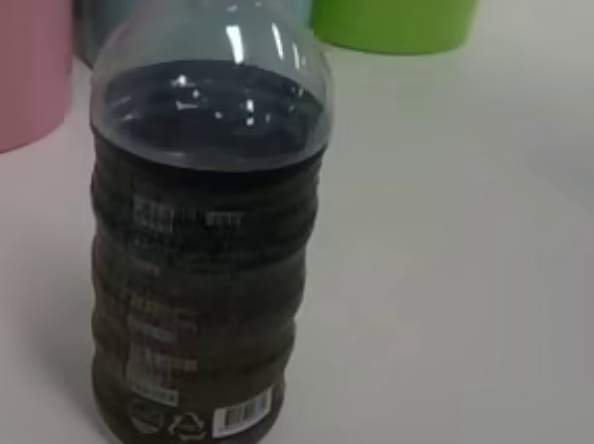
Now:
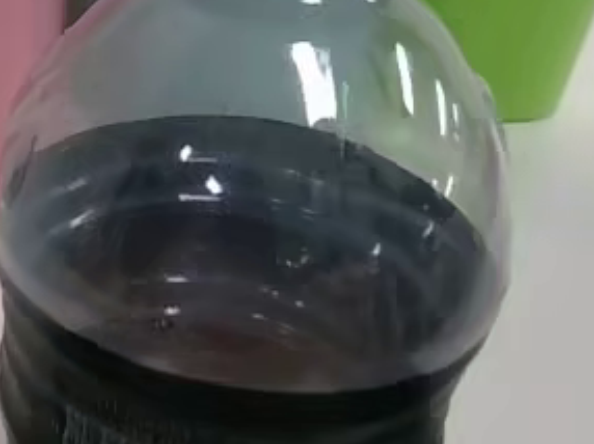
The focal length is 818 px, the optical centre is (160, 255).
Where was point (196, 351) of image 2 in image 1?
[192, 158]
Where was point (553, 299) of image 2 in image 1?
[443, 180]
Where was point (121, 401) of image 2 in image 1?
[161, 185]
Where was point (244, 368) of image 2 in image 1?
[212, 163]
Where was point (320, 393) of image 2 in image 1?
[245, 173]
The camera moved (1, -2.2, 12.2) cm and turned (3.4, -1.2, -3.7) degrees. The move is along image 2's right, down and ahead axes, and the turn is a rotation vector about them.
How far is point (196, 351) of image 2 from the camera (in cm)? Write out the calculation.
Match in image 1: (192, 158)
Lens distortion: small
Corrected for the turn = (192, 158) rotated by (-3.4, 1.2, 3.7) degrees = (214, 210)
Parallax in y = 210 - 351 = -141 px
Pixels from centre = 210 - 255 = -45 px
Depth = (focal length · move down - pixels from centre · move ahead) / parallax = (818 · (-2.2) - (-45) · 12.2) / (-141) = (-1799.6 - (-549)) / (-141) = -1250.6 / (-141) = 8.9 cm
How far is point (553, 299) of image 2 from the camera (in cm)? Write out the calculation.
Match in image 1: (443, 180)
Lens distortion: small
Corrected for the turn = (443, 180) rotated by (-3.4, 1.2, 3.7) degrees = (464, 247)
Parallax in x = 464 - 553 = -89 px
Pixels from centre = 464 - 160 = 304 px
Depth = (focal length · move right - pixels from centre · move ahead) / parallax = (818 · 1 - 304 · 12.2) / (-89) = (818 - 3708.8) / (-89) = -2890.8 / (-89) = 32.5 cm
